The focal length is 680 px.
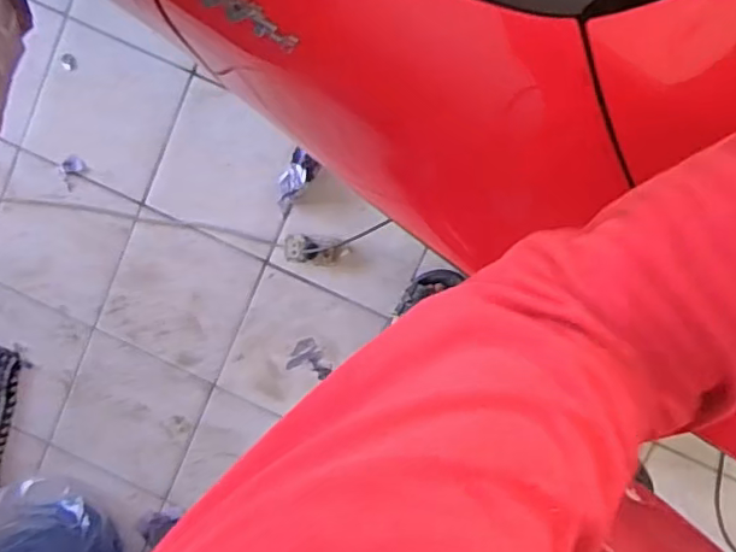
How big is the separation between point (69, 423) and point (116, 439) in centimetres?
11.7

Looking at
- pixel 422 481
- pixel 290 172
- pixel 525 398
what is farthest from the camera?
pixel 290 172

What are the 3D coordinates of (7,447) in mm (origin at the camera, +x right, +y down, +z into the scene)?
(-811, 386, 1516)

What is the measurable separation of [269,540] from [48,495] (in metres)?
1.465

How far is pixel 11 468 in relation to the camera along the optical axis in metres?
1.514

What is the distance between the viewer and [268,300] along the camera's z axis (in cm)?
147.8

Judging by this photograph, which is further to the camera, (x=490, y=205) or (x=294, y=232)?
(x=294, y=232)

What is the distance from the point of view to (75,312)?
146.0cm

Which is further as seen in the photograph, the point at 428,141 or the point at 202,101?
the point at 202,101

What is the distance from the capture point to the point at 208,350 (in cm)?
149.1

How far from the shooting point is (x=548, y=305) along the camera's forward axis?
28.4 cm

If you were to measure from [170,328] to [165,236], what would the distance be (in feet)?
0.664

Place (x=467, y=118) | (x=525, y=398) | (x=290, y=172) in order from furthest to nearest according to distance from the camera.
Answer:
(x=290, y=172) → (x=467, y=118) → (x=525, y=398)

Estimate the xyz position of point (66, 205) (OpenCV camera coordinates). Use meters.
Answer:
(-0.632, -0.148, 1.414)

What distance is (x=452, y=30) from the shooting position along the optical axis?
2.020 ft

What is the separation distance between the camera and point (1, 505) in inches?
55.90

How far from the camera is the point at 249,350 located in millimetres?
1507

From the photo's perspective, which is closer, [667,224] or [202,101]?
[667,224]

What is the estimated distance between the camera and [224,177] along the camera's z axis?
1.466 metres

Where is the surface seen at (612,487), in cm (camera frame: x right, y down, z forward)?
(9.4, 8.1, 26.2)

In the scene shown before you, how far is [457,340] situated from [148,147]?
1.307m

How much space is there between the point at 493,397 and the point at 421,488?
5.8cm

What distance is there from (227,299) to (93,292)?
0.286 m
